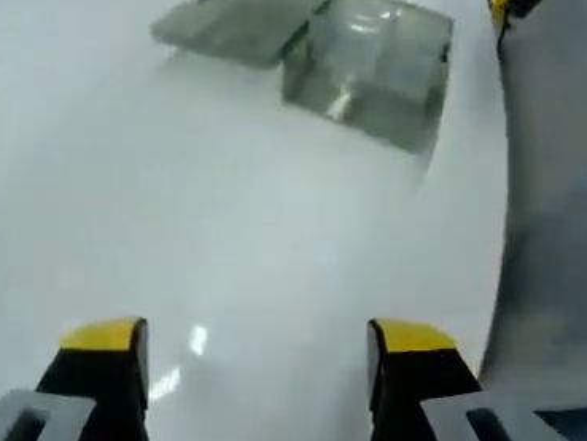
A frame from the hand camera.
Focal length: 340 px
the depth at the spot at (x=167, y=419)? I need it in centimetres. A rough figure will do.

That's 14 cm.

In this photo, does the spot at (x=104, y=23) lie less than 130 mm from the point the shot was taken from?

Nope

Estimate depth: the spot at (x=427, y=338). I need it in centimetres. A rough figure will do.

Maybe 10 cm.

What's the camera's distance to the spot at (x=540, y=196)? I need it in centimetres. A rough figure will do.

23 cm.

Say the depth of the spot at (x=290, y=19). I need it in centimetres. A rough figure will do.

Looks like 26 cm.

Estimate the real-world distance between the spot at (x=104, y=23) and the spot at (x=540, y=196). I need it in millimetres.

approx 486 mm

